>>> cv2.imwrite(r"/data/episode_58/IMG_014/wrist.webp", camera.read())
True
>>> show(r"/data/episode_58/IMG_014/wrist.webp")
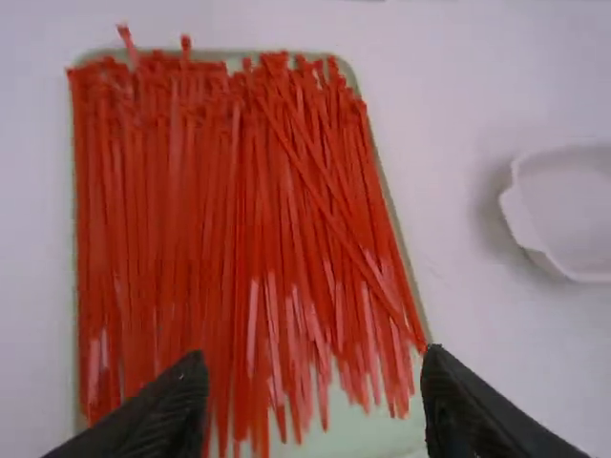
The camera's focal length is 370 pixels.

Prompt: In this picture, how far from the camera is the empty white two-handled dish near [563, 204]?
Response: 40.2 cm

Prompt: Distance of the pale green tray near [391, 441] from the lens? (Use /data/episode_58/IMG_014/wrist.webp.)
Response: 27.9 cm

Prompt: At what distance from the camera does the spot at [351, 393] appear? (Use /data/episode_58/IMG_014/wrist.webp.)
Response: 28.4 cm

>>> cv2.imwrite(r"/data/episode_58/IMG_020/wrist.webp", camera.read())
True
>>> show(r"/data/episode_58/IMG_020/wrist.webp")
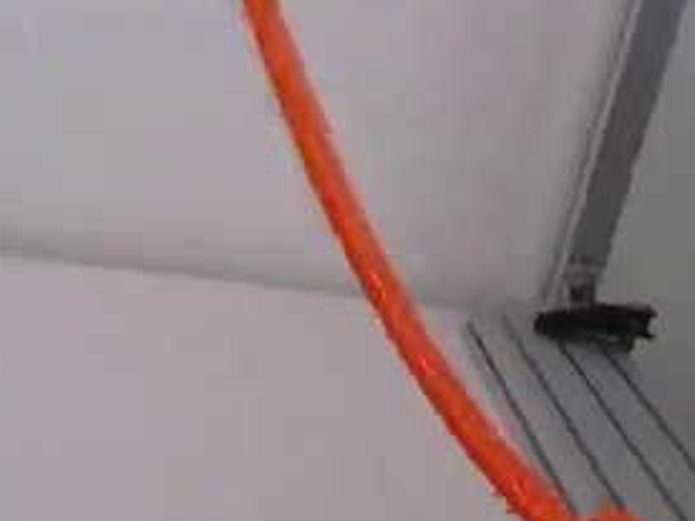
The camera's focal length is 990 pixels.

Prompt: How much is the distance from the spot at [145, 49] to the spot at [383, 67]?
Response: 18.6 cm

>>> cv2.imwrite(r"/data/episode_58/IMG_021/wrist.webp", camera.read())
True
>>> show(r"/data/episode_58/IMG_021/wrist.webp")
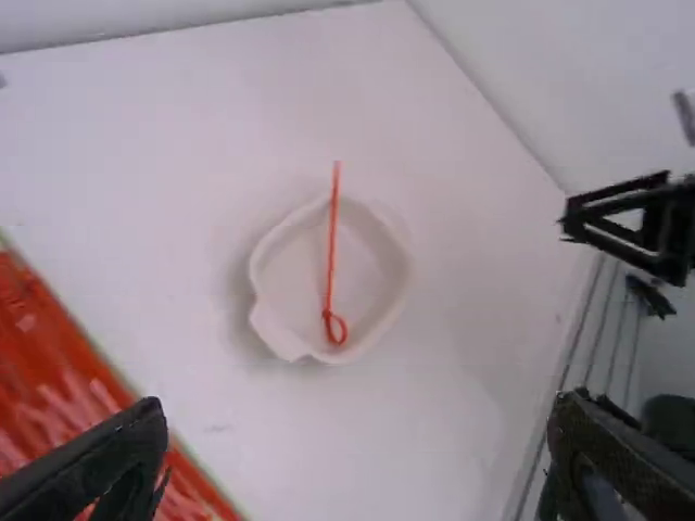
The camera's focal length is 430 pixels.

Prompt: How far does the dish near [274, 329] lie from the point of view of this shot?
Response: 36.4 cm

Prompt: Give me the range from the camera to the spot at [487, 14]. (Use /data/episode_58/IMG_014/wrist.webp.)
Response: 49.8 cm

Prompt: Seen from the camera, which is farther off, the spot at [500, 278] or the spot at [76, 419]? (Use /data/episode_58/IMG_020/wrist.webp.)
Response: the spot at [500, 278]

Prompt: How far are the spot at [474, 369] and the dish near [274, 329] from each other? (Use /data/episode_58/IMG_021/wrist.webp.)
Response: 28.4 cm

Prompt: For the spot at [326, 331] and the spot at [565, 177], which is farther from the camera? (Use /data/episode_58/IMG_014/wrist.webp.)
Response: the spot at [565, 177]

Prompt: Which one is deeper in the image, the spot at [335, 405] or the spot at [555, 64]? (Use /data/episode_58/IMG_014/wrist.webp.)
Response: the spot at [555, 64]

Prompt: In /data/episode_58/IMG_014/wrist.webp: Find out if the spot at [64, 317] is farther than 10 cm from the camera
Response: yes

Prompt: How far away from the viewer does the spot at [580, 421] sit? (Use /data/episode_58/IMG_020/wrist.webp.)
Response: 69.1 cm

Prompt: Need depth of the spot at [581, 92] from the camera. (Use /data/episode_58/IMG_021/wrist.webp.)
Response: 79.3 cm

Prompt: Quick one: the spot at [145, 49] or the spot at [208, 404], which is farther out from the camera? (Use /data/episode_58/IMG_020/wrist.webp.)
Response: the spot at [145, 49]

